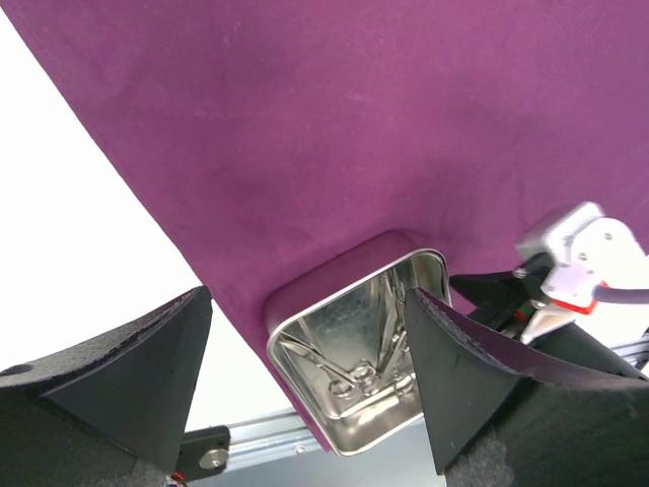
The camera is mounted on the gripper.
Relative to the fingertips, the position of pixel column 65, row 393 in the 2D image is lower.
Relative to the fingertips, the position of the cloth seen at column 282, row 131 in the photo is higher.
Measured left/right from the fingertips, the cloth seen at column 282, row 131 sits 23 mm to the left.
